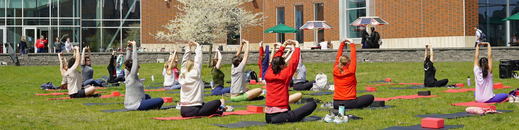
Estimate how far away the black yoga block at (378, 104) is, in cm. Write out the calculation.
Edges: (369, 105), (385, 105)
Actual span ≈ 29.4 cm
Span in the image = 385 - 369 = 16 px
Focal length ≈ 490 px
Distance from the camera = focal length * actual span / span in the image = 490 * 29.4 / 16 = 900.4 cm
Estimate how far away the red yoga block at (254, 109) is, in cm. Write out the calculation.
Edges: (246, 107), (263, 110)
Actual span ≈ 30.6 cm
Span in the image = sqrt((263 - 246)^2 + (110 - 107)^2) = 17 px
Distance from the camera = focal length * actual span / span in the image = 490 * 30.6 / 17 = 882.0 cm
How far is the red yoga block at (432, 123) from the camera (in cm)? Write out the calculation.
Edges: (421, 121), (444, 124)
Actual span ≈ 31.6 cm
Span in the image = sqrt((444 - 421)^2 + (124 - 121)^2) = 23 px
Distance from the camera = focal length * actual span / span in the image = 490 * 31.6 / 23 = 673.2 cm
